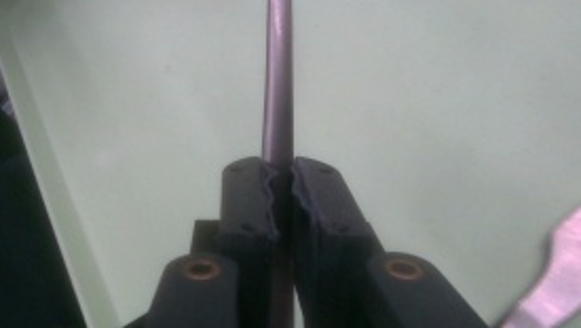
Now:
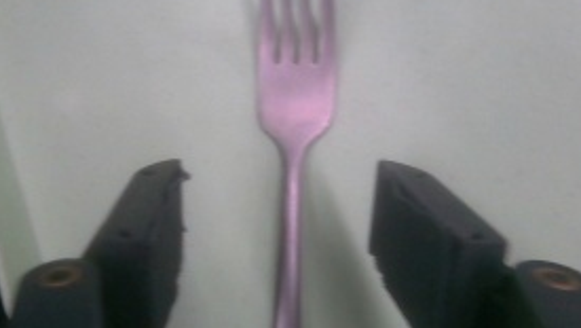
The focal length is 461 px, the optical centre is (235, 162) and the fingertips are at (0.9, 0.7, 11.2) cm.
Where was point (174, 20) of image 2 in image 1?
[155, 95]
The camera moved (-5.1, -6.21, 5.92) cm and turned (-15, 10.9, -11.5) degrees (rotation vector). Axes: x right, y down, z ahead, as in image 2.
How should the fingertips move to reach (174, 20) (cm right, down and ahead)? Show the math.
In image 1: (155, 95)
Lens distortion: small
Without the rotation = (155, 95) rotated by (15, -10.9, 11.5) degrees = (80, -70)
Disparity in x = 80 - 174 = -94 px
Pixels from centre = 80 - 235 = -155 px
Depth = (focal length × move right - pixels from centre × move ahead) / disparity = (461 × (-5.1) - (-155) × 5.92) / (-94) = (-2351.1 - (-917.6)) / (-94) = -1433.5 / (-94) = 15.2 cm
Right of the camera = (x - centre x) × depth / focal length = (174 - 235) × 15.2 / 461 = -2.0 cm
Down from the camera = (y - centre y) × depth / focal length = (20 - 162) × 15.2 / 461 = -4.7 cm
From the fingertips = (right, down, depth) - fingertips = (-2.0, -4.7, 15.2) - (0.9, 0.7, 11.2) = (-2.9, -5.4, 4.0) cm
If I closed now, would that point be between the fingertips? no
